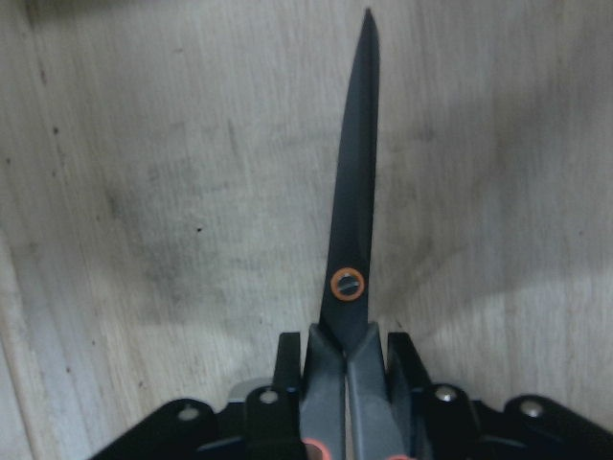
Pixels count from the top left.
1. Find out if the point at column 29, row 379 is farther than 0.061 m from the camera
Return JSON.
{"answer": true}
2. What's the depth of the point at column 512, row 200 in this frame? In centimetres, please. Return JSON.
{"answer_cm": 16.0}
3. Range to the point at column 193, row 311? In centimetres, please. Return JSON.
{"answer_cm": 16.9}
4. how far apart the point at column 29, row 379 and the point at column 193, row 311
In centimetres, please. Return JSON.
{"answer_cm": 5.6}
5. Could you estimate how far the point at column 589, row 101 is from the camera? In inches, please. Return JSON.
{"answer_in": 6.1}
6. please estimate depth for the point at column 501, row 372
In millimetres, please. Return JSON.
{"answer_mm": 169}
